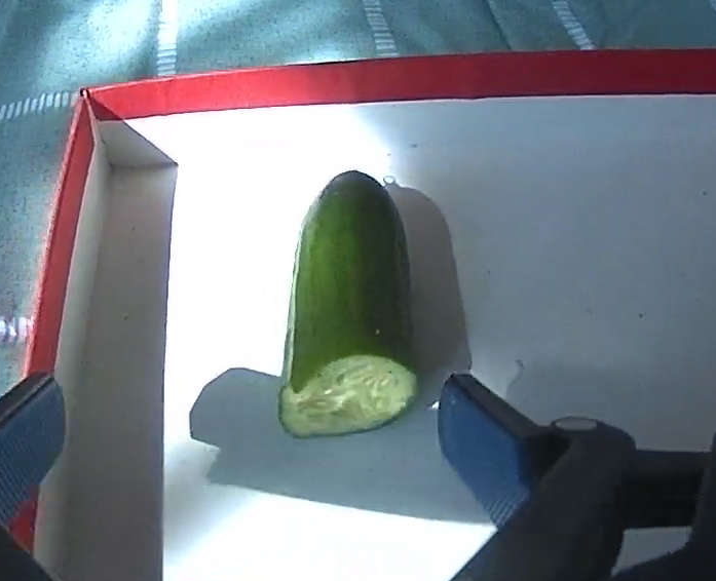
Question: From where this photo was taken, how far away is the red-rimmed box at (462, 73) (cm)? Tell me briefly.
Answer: From the lens, the red-rimmed box at (462, 73) is about 24.8 cm away.

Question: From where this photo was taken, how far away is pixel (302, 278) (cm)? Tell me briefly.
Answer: From the lens, pixel (302, 278) is about 19.4 cm away.

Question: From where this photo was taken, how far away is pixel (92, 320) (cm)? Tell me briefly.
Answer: From the lens, pixel (92, 320) is about 21.5 cm away.

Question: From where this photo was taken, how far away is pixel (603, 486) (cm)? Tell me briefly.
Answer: From the lens, pixel (603, 486) is about 8.7 cm away.

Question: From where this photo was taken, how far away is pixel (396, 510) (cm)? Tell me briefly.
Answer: From the lens, pixel (396, 510) is about 18.8 cm away.

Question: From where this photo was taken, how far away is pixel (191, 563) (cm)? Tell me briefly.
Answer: From the lens, pixel (191, 563) is about 17.6 cm away.

